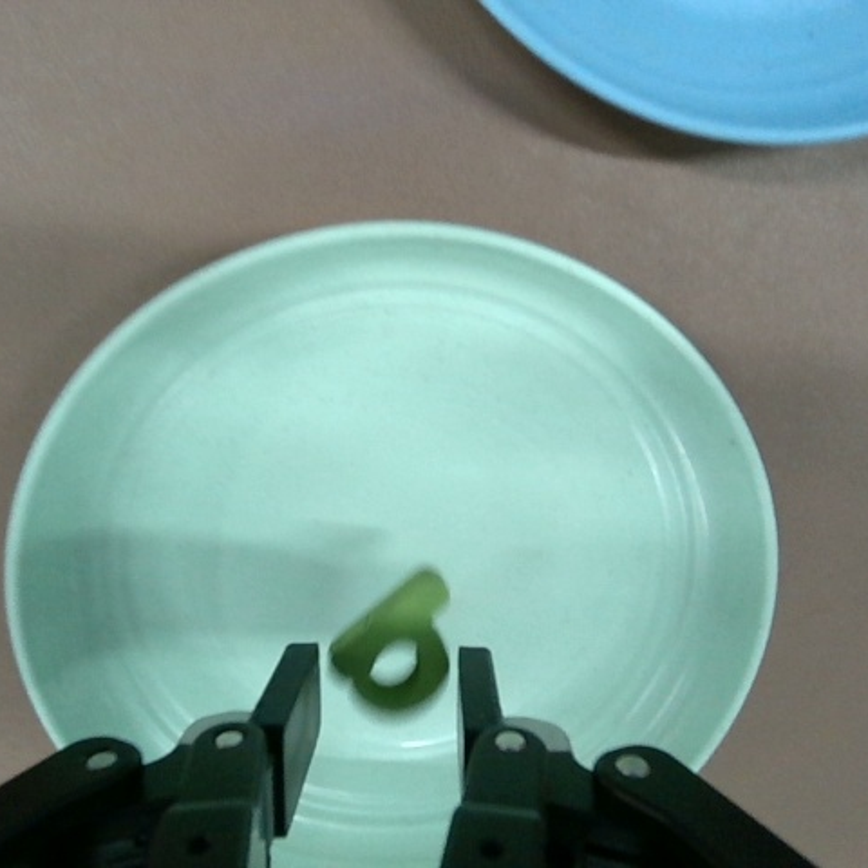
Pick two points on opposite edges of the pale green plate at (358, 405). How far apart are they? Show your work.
True span ≈ 18.6 cm
Edge pixels: (18, 487), (768, 497)
Span in the image = sqrt((768 - 18)^2 + (497 - 487)^2) = 750 px
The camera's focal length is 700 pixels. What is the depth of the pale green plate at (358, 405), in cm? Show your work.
Depth = focal length * true span / span in the image = 700 * 18.6 / 750 = 17.4 cm
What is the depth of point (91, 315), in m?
0.182
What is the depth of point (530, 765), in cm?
11.1
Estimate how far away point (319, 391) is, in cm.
18.2
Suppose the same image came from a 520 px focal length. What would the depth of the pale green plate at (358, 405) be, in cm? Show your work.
Depth = focal length * true span / span in the image = 520 * 18.6 / 750 = 12.9 cm
